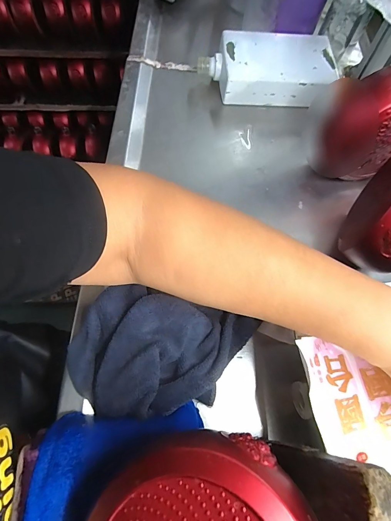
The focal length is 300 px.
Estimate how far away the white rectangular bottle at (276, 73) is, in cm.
47.0
